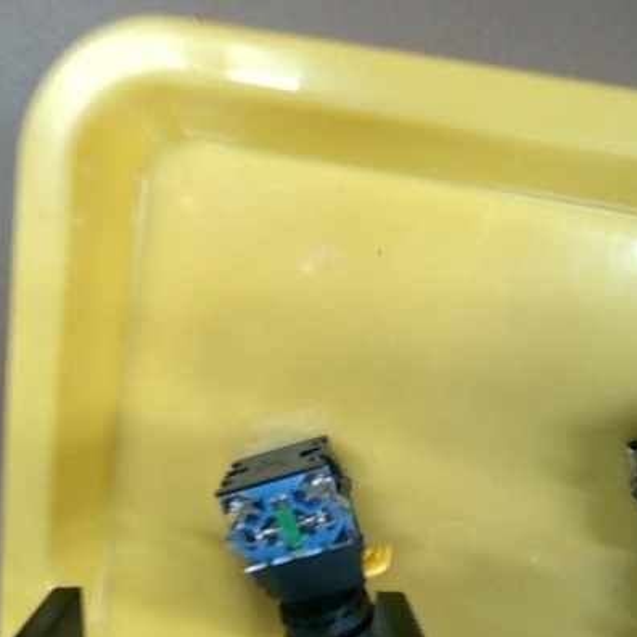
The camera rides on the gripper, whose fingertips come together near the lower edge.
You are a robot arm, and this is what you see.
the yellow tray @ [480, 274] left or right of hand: Right
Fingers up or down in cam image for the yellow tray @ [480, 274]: Up
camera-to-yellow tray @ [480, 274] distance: 7.2 inches
